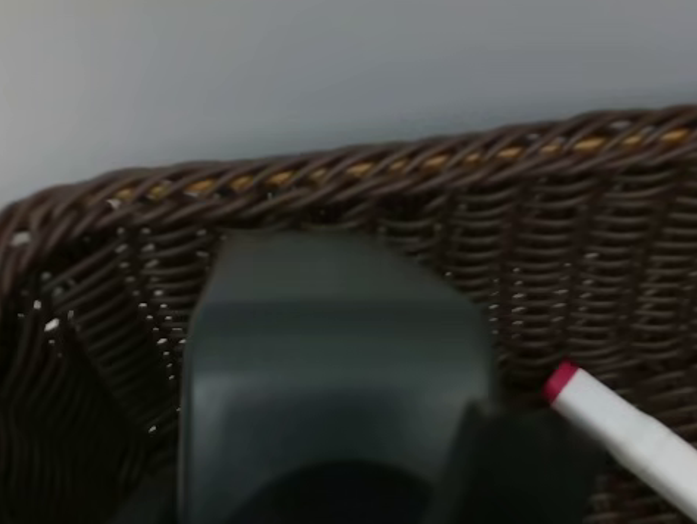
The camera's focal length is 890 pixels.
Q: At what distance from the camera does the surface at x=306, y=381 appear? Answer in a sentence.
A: The surface at x=306, y=381 appears at a camera distance of 104 millimetres.
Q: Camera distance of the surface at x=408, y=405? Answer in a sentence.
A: The surface at x=408, y=405 has a depth from the camera of 104 millimetres.
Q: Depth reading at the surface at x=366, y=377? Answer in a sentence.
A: The image puts the surface at x=366, y=377 at a depth of 105 millimetres.
